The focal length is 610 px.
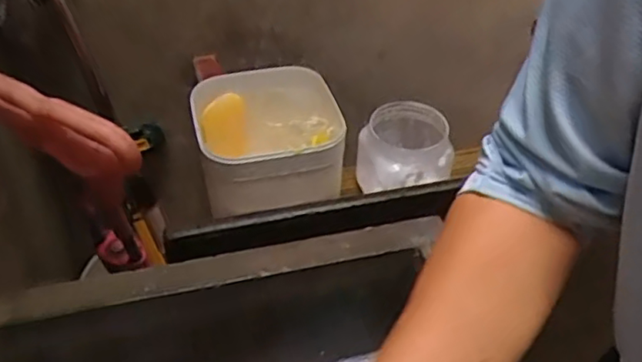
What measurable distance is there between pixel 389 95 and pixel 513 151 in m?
0.928

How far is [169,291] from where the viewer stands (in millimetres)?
581

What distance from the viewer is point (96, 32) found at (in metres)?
1.040

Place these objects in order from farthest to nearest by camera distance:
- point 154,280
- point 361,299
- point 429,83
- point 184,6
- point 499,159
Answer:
point 429,83 > point 184,6 > point 361,299 > point 154,280 > point 499,159

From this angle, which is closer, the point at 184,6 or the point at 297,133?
the point at 297,133

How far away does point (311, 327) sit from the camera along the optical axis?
0.661 metres

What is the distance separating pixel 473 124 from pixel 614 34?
3.708 ft

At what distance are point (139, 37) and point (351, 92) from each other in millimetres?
410

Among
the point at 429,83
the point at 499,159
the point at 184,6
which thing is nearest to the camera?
the point at 499,159

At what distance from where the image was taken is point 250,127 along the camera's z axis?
71.1 cm

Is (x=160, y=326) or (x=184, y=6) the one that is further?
(x=184, y=6)

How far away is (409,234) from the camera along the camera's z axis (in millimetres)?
637

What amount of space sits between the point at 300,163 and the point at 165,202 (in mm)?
611

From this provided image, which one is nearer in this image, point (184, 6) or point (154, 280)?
point (154, 280)

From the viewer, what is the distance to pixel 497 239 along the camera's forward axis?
337mm

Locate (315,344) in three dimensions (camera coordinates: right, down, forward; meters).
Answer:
(-0.006, 0.183, 0.687)

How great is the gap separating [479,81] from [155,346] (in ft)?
3.060

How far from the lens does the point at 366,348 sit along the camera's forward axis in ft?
2.337

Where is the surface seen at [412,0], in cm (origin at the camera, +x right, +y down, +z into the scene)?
(16.1, -31.7, 107.4)

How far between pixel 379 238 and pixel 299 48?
533 millimetres

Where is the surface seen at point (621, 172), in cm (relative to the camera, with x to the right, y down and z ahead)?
(15.1, -0.4, 30.8)

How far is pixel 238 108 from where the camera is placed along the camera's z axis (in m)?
0.744

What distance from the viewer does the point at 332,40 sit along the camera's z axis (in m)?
1.084
